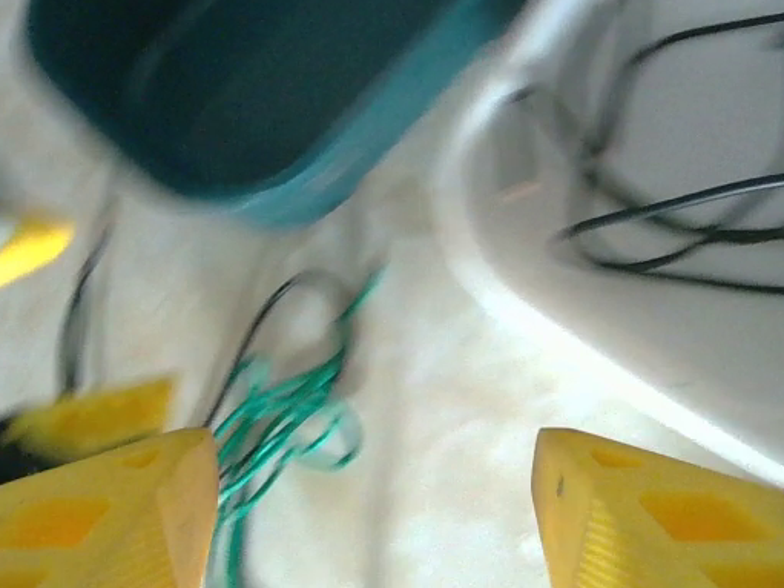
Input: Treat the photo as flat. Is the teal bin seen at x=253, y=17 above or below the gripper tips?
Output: In the photo, the teal bin seen at x=253, y=17 is above the gripper tips.
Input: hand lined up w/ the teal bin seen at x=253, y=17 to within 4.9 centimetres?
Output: no
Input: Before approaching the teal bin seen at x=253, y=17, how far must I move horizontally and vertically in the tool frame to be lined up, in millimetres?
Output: You'd move 58 millimetres to the left and 38 millimetres up.
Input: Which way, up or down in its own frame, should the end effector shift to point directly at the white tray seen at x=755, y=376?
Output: It's down in the gripper's frame.
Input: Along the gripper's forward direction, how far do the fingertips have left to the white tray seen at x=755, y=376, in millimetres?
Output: Looks like 93 millimetres.
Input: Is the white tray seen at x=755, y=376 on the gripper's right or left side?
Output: For the white tray seen at x=755, y=376, it's right.
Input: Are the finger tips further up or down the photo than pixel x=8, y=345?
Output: In the photo, the finger tips appear further down.
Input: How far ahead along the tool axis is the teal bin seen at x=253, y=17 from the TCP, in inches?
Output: Roughly 9.7 inches.
